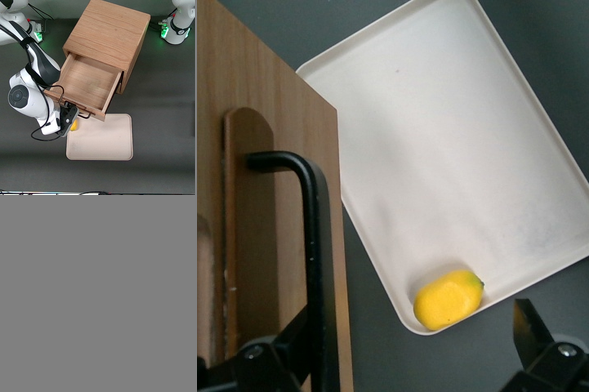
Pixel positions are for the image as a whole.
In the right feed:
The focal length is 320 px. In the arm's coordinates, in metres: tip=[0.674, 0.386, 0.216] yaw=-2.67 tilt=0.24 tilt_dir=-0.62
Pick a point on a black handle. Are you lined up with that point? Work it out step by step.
Black handle: at (316, 269)
Spot straight below the gripper: (453, 256)
Error right in the image ≈ -0.035 m
Error up in the image ≈ 0.022 m (measured parallel to the ground, though from here the point appears below the landing spot)
Image right, in the arm's axes = (cos(yaw), sin(yaw)) = (cos(-2.67), sin(-2.67)) = (-0.891, -0.454)
Image up, in the arm's axes = (-sin(yaw), cos(yaw)) = (0.454, -0.891)
Move = error right × image right + error up × image up = -0.035 × (-0.891, -0.454) + 0.022 × (0.454, -0.891) = (0.041, -0.004) m
New position = tip + move = (0.674, 0.386) + (0.041, -0.004) = (0.715, 0.382) m
Distance to move = √(0.041² + (-0.004)²) = 0.041 m
Lined up (within 0.02 m)? 0.041 ≥ 0.02, so no
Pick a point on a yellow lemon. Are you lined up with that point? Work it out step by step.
Yellow lemon: at (448, 301)
Spot straight below the gripper: (453, 256)
Error right in the image ≈ -0.003 m
Error up in the image ≈ -0.042 m
Image right, in the arm's axes = (cos(yaw), sin(yaw)) = (cos(-2.67), sin(-2.67)) = (-0.891, -0.454)
Image up, in the arm's axes = (-sin(yaw), cos(yaw)) = (0.454, -0.891)
Move = error right × image right + error up × image up = -0.003 × (-0.891, -0.454) + (-0.042) × (0.454, -0.891) = (-0.016, 0.039) m
New position = tip + move = (0.674, 0.386) + (-0.016, 0.039) = (0.658, 0.425) m
Distance to move = √((-0.016)² + 0.039²) = 0.042 m
Lined up (within 0.02 m)? 0.042 ≥ 0.02, so no
